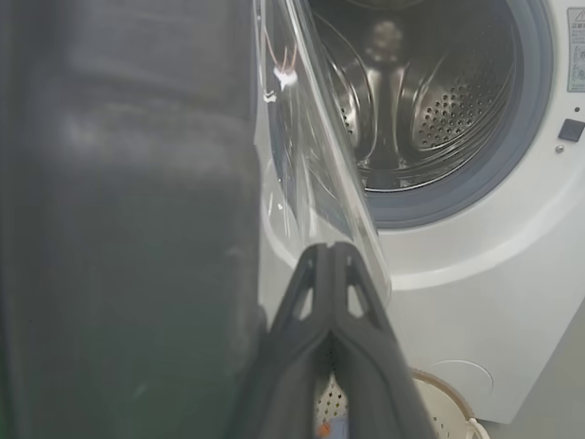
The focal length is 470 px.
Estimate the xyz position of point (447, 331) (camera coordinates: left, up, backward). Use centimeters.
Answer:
(-18.7, -13.7, -56.1)

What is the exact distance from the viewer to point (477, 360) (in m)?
0.579

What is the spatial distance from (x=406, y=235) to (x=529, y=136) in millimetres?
169

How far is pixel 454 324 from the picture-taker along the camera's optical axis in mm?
554

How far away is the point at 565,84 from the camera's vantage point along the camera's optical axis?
40.3 centimetres

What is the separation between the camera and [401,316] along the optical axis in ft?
1.833

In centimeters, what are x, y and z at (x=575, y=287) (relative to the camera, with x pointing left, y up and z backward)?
(-31.5, -7.8, -49.7)

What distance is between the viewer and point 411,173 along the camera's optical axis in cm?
51.5

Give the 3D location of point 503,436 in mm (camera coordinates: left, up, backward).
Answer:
(-291, -301, -641)

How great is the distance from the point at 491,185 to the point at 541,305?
16.1 centimetres

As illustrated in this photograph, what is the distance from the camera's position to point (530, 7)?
14.70 inches

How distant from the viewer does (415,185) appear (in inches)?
19.89

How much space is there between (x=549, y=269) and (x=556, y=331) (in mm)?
93

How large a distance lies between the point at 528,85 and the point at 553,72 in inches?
1.00

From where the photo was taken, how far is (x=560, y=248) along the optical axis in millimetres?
477

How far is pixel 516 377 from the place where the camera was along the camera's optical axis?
0.582 meters
